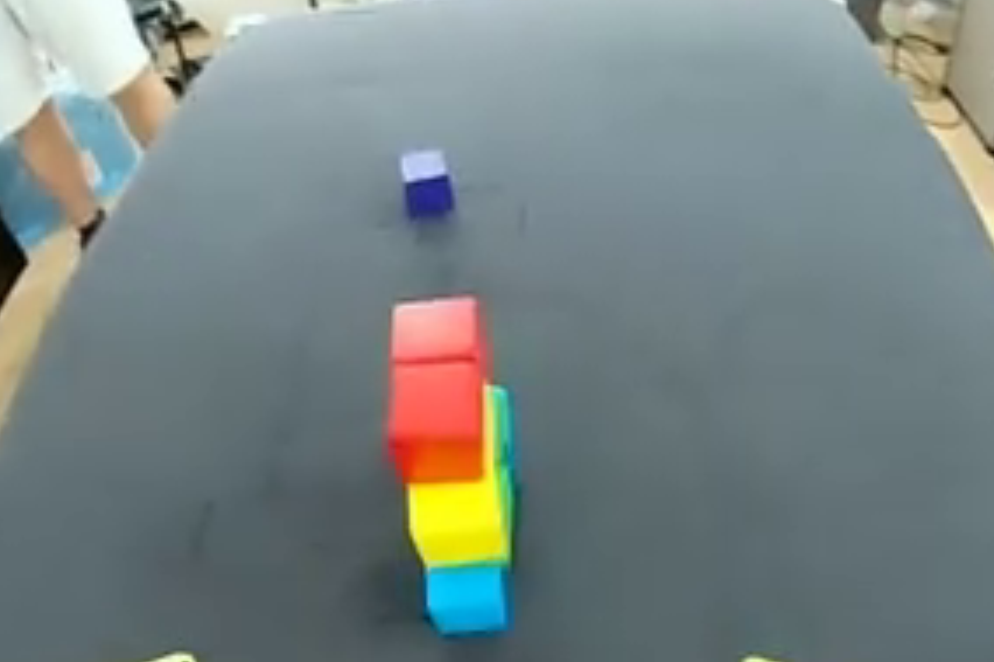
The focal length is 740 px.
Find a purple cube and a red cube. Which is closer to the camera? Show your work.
Purple cube: pixel (425, 176), depth: about 47.2 cm
Red cube: pixel (435, 429), depth: about 24.3 cm
Compare the depths: 24.3 < 47.2
Closer to the camera: red cube
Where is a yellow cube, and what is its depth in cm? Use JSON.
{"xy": [456, 523], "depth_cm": 25.6}
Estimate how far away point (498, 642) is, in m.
0.31
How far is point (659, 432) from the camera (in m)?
0.37
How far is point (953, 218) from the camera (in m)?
0.43
